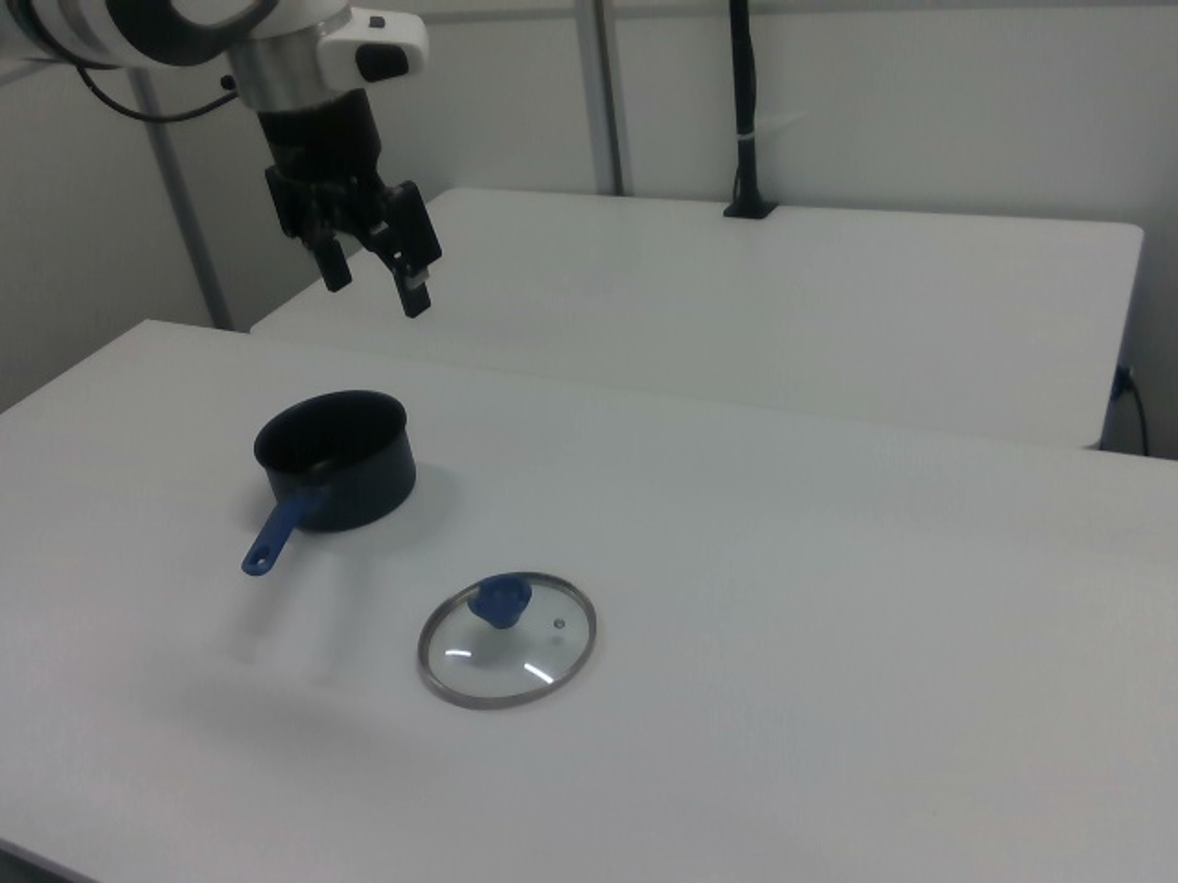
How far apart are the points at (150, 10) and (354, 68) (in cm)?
14.5
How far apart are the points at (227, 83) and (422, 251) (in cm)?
16.9
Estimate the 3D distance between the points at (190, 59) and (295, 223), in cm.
22.2
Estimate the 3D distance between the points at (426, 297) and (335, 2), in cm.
21.1
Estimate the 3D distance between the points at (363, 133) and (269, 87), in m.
0.072
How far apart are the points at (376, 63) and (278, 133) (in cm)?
8.3
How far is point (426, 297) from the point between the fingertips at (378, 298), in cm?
5.7
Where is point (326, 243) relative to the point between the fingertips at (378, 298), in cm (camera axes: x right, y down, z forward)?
-4.0, -4.3, 0.2
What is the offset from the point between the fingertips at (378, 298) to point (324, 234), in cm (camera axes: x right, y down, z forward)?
-4.1, -5.0, -0.1
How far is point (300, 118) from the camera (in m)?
0.749
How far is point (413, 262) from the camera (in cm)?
78.5
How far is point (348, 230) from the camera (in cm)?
81.5
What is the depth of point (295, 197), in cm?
85.1
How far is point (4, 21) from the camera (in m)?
0.658
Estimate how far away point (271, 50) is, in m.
0.703
